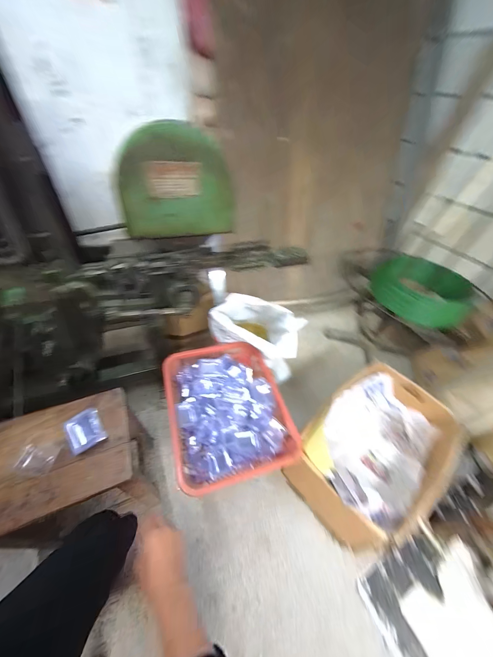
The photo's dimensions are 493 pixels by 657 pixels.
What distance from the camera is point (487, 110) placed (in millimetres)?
1026

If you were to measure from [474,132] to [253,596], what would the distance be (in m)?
2.118

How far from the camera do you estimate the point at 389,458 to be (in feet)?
3.066

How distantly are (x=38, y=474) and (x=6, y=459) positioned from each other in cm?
9.5

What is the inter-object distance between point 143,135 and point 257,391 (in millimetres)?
824

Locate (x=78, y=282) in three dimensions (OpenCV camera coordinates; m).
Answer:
(-0.489, -0.137, 0.657)

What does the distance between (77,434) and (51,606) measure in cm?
46.8

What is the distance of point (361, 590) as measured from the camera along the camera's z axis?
0.842 meters

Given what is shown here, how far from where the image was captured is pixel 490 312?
1.242 meters

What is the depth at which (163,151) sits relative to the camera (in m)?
0.559

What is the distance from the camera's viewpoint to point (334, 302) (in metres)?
1.748

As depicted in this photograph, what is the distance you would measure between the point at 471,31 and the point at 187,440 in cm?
222.1

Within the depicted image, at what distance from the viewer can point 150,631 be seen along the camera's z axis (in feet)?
2.285

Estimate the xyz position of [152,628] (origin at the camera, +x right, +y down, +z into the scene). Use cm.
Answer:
(-28.3, 89.6, 70.0)

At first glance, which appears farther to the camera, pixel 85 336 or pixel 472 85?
pixel 472 85

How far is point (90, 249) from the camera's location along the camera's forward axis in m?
0.791

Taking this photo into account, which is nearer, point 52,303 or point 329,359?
point 52,303

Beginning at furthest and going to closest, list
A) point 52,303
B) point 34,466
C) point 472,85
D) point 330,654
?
point 472,85 → point 330,654 → point 52,303 → point 34,466

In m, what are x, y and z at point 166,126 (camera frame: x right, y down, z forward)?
(-0.183, -0.463, 0.514)

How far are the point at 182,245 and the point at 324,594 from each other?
128.0 cm

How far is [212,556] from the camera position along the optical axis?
83.3 centimetres

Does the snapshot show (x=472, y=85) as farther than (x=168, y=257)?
Yes

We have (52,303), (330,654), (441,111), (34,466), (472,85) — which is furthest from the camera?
(441,111)
